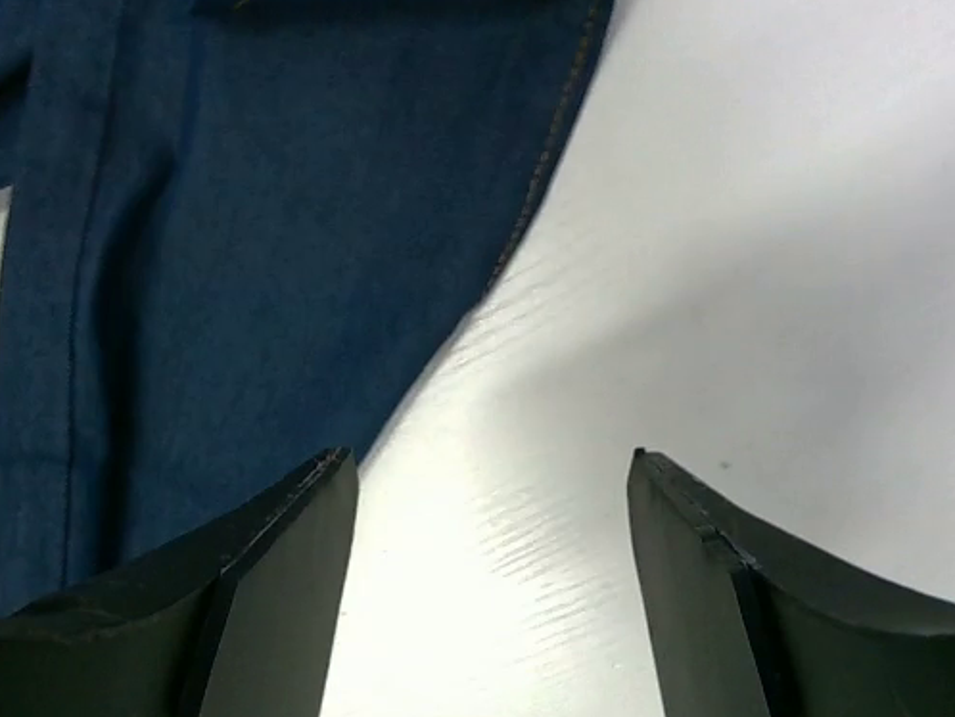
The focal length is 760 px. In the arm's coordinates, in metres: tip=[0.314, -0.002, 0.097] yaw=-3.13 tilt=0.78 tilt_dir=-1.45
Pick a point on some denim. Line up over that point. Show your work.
Denim: at (275, 131)
Spot straight below the gripper: (525, 403)
Offset right in the image ≈ -0.080 m
Offset up in the image ≈ 0.088 m
Image right, in the arm's axes = (cos(yaw), sin(yaw)) = (cos(-3.13), sin(-3.13)) = (-1.000, -0.012)
Image up, in the arm's axes = (-sin(yaw), cos(yaw)) = (0.012, -1.000)
Move = offset right × image right + offset up × image up = -0.080 × (-1.000, -0.012) + 0.088 × (0.012, -1.000) = (0.081, -0.087) m
Goal = tip + move = (0.314, -0.002) + (0.081, -0.087) = (0.395, -0.089) m
Length of the move = √(0.081² + (-0.087)²) = 0.119 m
Already lined up (within 0.02 m)? 0.119 ≥ 0.02, so no
